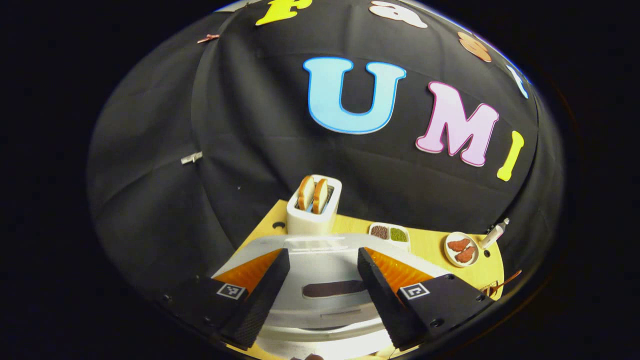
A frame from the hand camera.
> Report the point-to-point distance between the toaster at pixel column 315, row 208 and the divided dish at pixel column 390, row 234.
33 cm
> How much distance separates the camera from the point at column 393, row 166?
51 cm
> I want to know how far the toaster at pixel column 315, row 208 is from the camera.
43 cm
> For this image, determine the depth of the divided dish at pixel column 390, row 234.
54 cm
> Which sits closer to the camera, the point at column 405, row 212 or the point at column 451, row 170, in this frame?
the point at column 451, row 170
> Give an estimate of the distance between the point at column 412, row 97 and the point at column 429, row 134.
15 cm
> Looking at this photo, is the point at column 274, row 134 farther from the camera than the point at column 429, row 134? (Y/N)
Y
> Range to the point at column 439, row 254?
44 cm
